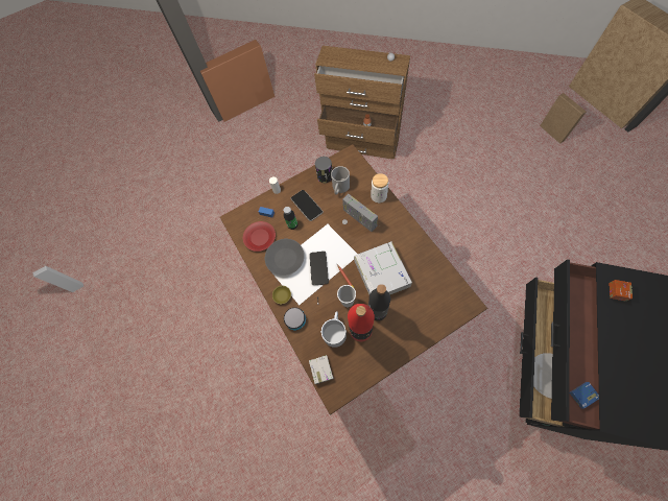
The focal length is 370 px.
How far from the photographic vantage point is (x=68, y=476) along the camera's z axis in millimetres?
2116

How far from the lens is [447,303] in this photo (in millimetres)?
1450

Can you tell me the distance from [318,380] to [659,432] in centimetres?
133.2

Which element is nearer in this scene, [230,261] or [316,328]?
[316,328]

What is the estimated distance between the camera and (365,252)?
1.50m

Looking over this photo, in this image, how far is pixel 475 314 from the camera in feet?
4.68

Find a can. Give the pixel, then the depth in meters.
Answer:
[294, 318], 1.431 meters

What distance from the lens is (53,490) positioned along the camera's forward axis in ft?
6.87

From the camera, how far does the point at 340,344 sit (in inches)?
55.28

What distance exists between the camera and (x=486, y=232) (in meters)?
2.54

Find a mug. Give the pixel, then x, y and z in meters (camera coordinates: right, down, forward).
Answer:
(334,332), at (0.002, 0.319, 1.430)

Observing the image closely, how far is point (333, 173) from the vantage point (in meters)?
1.65

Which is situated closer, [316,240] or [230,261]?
[316,240]

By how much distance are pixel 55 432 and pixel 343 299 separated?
81.53 inches

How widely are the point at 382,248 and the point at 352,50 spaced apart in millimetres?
1414

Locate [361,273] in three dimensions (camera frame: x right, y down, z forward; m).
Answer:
(0.111, 0.094, 1.474)

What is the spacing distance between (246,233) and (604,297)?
1613 millimetres

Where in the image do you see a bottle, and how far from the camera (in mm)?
(360, 321), 1177 mm

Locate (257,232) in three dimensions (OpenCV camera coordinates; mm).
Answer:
(-339, -81, 1628)

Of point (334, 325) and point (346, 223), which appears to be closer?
point (334, 325)
